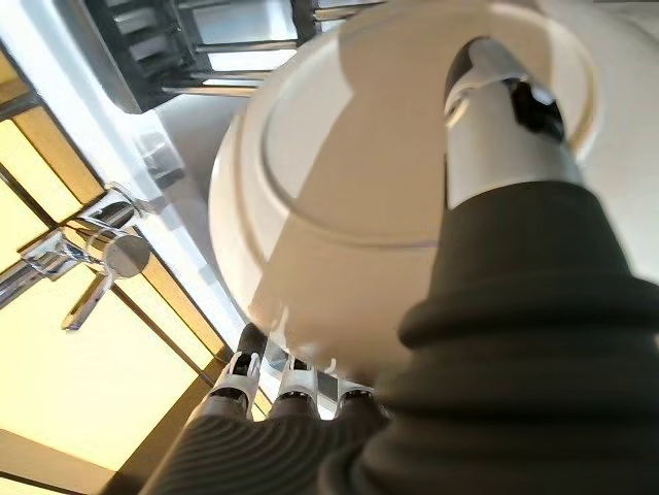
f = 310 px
depth from camera for the spot at pixel <154, 152>
(1) 29 centimetres
(2) 46 centimetres
(3) 18 centimetres
(4) 73 centimetres
(1) 29 centimetres
From the spot at pixel <94, 235>, how far is the spot at pixel <123, 59>?
(1) 23 centimetres
(2) 14 centimetres
(3) 38 centimetres
(2) 14 centimetres
Please report the distance between the lens and the spot at pixel <94, 235>.
(1) 7 centimetres
(2) 13 centimetres
(3) 27 centimetres
(4) 53 centimetres
(3) 27 centimetres
Depth to the spot at pixel <83, 245>, please.
(1) 27 centimetres
(2) 13 centimetres
(3) 54 centimetres
(4) 110 centimetres
(1) 27 centimetres
How far off is the spot at pixel <189, 116> from whoever took this picture?
(1) 15 centimetres
(2) 28 centimetres
(2) 28 centimetres
How far away from the viewer does the spot at pixel <123, 59> sit?
(1) 12 centimetres
(2) 73 centimetres
(3) 22 centimetres
(4) 40 centimetres
(3) 22 centimetres
